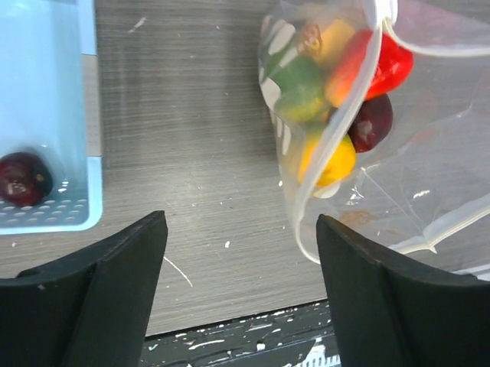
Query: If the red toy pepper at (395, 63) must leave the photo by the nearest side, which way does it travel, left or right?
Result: Right
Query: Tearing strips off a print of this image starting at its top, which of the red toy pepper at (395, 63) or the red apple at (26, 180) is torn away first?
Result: The red toy pepper
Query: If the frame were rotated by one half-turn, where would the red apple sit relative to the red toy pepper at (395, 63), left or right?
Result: Right
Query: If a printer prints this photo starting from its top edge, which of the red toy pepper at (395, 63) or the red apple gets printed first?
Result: The red toy pepper
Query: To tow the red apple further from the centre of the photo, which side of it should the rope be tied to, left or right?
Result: Left
